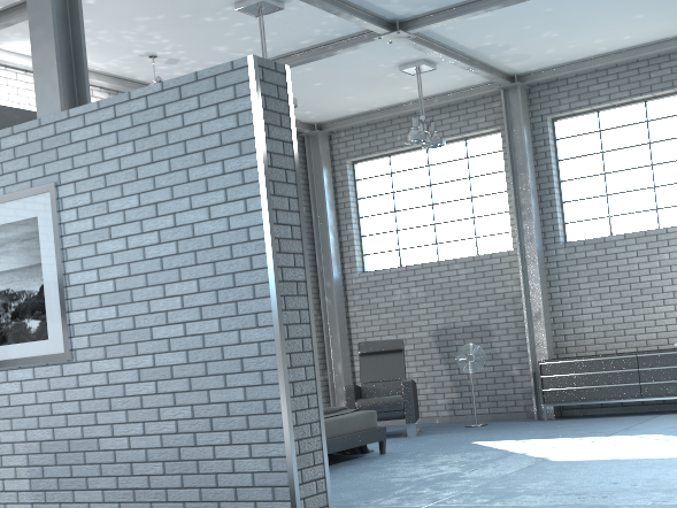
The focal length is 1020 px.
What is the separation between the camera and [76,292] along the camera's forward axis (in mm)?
5756

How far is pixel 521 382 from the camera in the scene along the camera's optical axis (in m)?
12.0

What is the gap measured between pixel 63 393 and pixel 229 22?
14.7 feet

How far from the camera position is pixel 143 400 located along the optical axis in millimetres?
5465

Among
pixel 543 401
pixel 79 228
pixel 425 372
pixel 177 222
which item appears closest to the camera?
pixel 177 222

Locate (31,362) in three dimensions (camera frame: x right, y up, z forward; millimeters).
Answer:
(-1777, -631, 5918)

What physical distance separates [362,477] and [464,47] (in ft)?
16.0

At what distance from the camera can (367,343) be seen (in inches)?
469

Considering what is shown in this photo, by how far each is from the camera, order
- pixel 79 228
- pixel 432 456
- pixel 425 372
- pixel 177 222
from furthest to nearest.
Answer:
1. pixel 425 372
2. pixel 432 456
3. pixel 79 228
4. pixel 177 222

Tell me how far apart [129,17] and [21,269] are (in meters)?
3.54

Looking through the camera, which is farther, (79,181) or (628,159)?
(628,159)

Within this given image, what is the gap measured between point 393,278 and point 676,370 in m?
3.88

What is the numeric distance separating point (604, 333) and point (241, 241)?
24.1 ft

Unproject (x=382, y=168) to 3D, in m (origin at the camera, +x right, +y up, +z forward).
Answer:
(0.57, 1.11, 13.42)

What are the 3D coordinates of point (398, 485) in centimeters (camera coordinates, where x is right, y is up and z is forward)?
(43, -167, 724)

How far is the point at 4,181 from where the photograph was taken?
610cm

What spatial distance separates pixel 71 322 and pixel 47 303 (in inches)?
8.1

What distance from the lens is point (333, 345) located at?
13251mm

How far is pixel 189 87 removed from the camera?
17.5ft

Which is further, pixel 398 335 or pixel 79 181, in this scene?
pixel 398 335

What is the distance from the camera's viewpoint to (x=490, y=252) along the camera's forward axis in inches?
494

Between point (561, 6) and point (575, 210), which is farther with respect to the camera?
point (575, 210)

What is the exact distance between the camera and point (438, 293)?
41.6 feet
